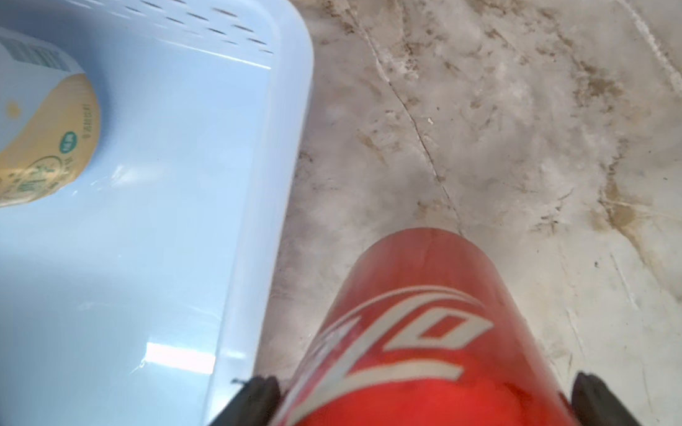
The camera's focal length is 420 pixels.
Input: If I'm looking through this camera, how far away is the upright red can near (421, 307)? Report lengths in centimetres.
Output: It's about 8.0 centimetres away.
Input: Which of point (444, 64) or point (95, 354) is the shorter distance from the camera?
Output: Point (444, 64) is nearer.
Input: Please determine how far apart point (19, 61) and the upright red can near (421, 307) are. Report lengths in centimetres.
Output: The distance is about 16.1 centimetres.
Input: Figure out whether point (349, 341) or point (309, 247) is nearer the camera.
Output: Point (349, 341), it seems.
